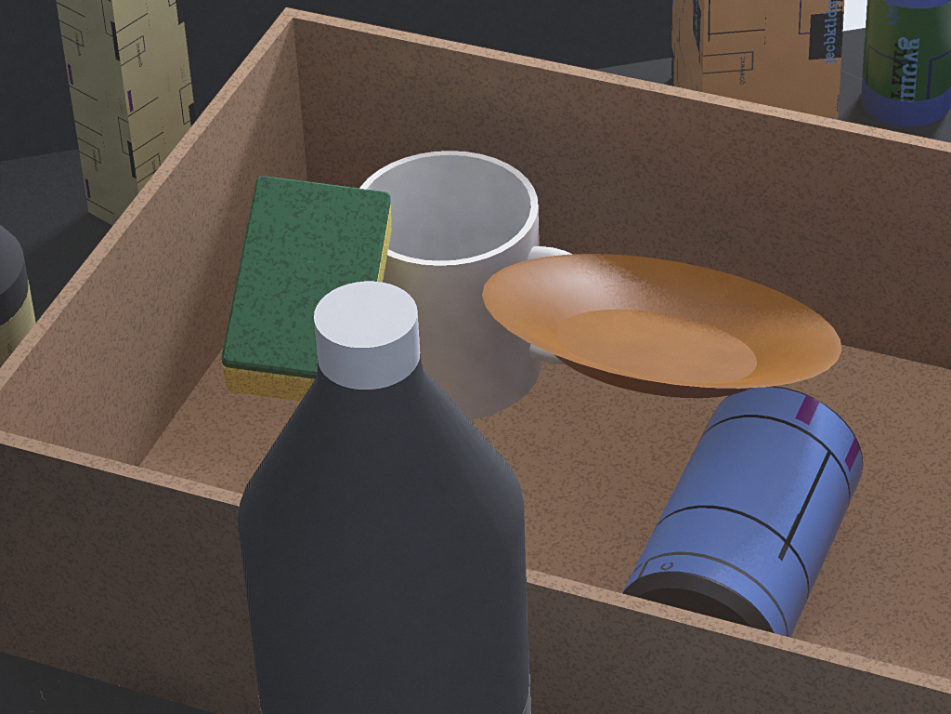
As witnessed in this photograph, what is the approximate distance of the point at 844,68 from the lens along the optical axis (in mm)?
1456

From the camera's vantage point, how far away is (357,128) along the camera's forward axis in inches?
52.02

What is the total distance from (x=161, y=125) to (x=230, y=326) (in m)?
0.206

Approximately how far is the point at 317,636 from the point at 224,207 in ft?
1.422

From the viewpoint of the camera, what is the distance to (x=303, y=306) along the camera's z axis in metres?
1.167

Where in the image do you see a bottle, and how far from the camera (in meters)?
(384,536), 0.850 meters

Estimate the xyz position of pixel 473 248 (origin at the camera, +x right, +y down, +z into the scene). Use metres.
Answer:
(-0.001, -0.048, 1.294)

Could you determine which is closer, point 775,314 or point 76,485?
point 76,485

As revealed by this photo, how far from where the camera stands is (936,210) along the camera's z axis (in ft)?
4.015

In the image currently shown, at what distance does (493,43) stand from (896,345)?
1.971 ft

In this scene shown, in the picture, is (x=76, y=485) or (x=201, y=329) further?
(x=201, y=329)

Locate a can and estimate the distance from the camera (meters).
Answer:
(753,511), 1.119 meters

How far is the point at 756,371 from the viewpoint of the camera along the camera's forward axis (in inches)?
45.54

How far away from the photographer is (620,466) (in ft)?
4.055

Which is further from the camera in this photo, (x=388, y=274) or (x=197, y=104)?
(x=197, y=104)

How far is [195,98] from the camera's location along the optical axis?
1.799 metres

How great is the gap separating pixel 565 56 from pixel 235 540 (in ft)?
2.708

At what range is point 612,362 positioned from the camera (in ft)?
3.764

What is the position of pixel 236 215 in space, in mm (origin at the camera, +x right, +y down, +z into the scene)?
(-106, -63, 1284)
